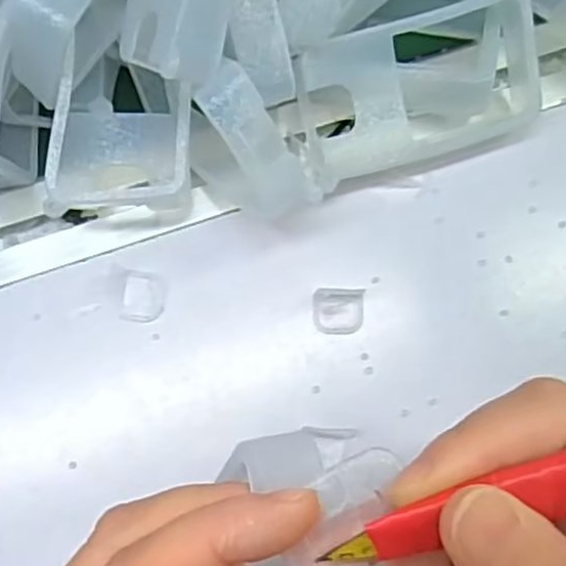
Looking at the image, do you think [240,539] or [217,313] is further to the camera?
[217,313]

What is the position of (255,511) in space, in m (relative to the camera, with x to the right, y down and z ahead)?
(-0.006, 0.046, 0.140)

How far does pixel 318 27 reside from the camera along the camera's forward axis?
10.37 inches

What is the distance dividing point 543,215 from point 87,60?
0.651 feet

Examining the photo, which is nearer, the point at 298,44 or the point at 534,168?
the point at 298,44

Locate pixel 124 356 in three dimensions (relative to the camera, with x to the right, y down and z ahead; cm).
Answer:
(-6.2, 2.9, 27.5)

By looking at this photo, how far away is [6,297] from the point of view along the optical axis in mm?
284

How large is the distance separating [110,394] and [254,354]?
0.058 metres

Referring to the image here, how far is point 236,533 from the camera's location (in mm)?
138

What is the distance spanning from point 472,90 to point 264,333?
139mm

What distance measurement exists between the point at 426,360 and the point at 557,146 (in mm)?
110

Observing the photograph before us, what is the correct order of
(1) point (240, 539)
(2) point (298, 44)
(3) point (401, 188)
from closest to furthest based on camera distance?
(1) point (240, 539) < (2) point (298, 44) < (3) point (401, 188)

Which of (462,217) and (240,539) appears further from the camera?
(462,217)

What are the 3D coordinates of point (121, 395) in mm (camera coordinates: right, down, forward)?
(-63, 44, 271)

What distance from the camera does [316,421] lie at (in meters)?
0.271

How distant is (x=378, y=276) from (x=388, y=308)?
0.045ft

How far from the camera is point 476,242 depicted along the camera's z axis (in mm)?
294

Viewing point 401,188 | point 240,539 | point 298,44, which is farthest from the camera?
point 401,188

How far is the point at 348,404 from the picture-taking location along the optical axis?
274 millimetres

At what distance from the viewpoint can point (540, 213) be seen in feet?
0.981

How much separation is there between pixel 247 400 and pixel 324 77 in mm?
129

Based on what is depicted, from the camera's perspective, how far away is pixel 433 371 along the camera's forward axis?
279mm

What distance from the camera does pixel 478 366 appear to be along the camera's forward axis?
280mm
